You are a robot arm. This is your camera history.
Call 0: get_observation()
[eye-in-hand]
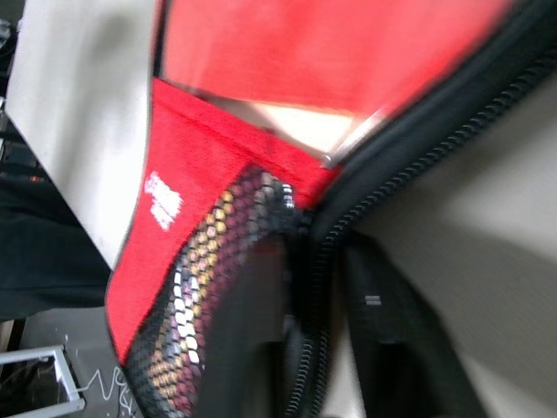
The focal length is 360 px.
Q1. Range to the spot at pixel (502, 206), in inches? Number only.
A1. 3.2

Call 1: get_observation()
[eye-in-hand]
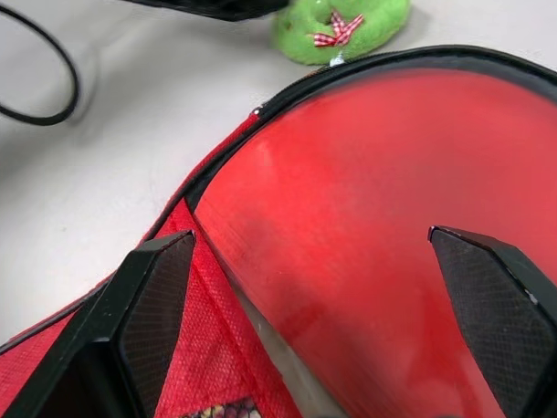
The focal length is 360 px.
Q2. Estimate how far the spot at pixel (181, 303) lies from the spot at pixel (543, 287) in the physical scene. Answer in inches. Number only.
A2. 3.2

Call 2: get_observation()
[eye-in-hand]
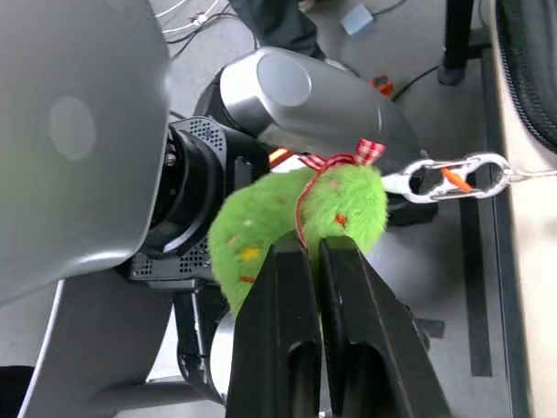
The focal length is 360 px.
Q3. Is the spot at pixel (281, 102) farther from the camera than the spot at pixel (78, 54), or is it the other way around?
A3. spot at pixel (281, 102)

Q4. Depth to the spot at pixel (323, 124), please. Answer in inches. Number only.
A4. 12.0

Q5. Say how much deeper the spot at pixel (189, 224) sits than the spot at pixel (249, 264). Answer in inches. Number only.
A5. 3.0

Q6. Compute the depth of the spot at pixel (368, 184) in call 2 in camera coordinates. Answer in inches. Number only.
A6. 4.2

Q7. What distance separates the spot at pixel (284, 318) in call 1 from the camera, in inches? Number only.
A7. 5.6

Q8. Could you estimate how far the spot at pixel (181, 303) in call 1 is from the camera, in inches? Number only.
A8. 3.7

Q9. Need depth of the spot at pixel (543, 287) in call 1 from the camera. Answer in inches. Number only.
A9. 2.7

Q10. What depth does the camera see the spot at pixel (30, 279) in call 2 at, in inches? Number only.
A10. 4.3

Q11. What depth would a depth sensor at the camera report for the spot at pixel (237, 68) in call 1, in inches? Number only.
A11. 8.9

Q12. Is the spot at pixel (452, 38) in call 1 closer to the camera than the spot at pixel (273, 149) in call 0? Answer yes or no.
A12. no

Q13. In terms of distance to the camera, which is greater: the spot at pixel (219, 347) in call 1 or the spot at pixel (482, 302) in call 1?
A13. spot at pixel (219, 347) in call 1

